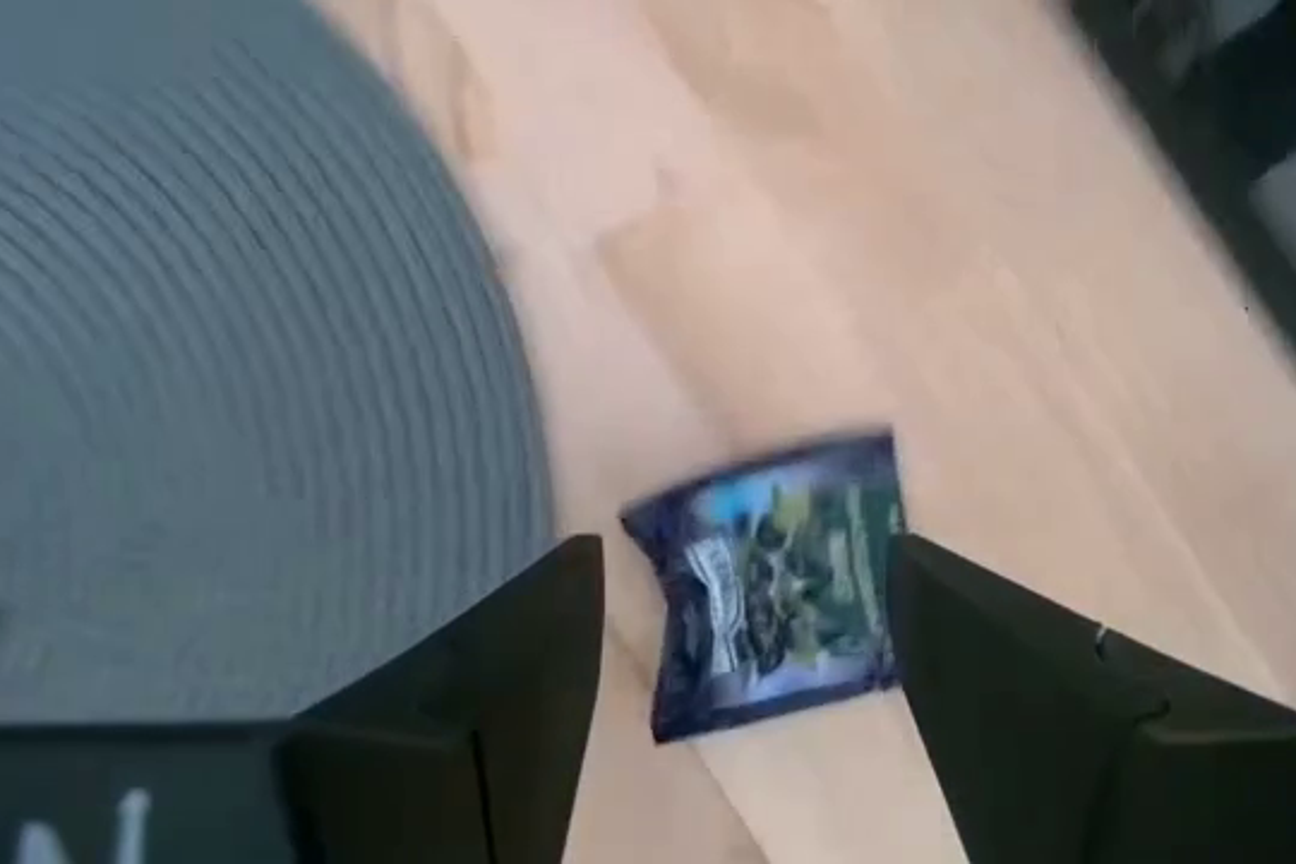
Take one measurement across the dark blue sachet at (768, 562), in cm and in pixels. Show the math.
True size: about 6.2 cm
Opposite edges: (752, 460), (793, 711)
Apparent size = sqrt((793 - 752)^2 + (711 - 460)^2) = 254 px
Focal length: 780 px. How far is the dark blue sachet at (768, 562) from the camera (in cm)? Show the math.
Distance from the camera = focal length * true size / apparent size = 780 * 6.2 / 254 = 19.0 cm
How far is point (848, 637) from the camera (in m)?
0.192
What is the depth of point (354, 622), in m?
0.183
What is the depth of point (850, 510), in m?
0.197
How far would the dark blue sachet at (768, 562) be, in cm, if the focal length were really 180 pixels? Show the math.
Distance from the camera = focal length * true size / apparent size = 180 * 6.2 / 254 = 4.4 cm
